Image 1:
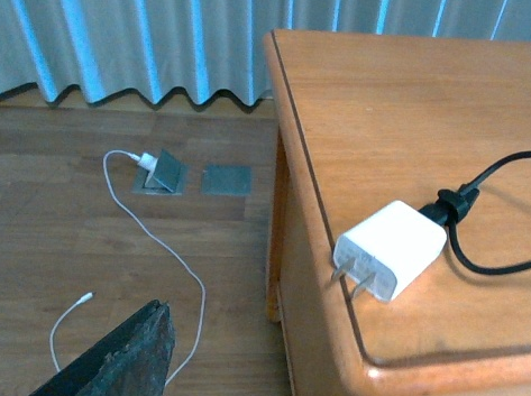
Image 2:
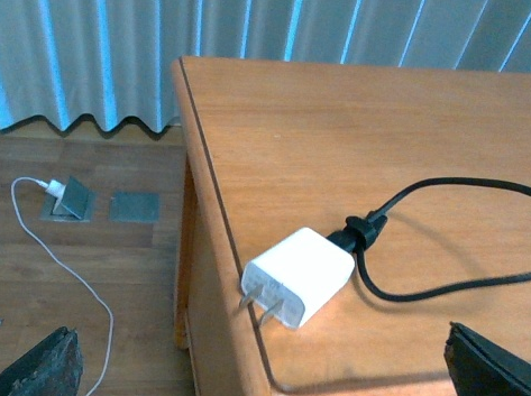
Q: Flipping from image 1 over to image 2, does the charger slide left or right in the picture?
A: left
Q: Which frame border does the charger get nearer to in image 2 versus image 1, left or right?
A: left
